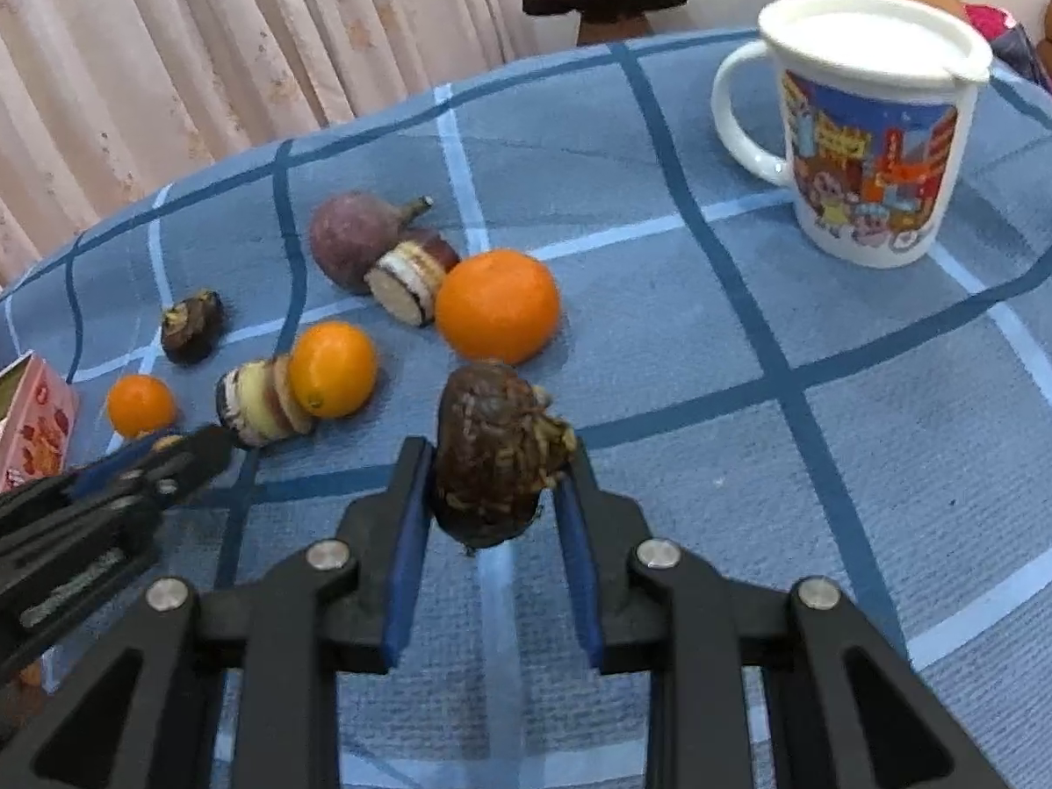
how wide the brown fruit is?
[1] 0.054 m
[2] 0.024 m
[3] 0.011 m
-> 2
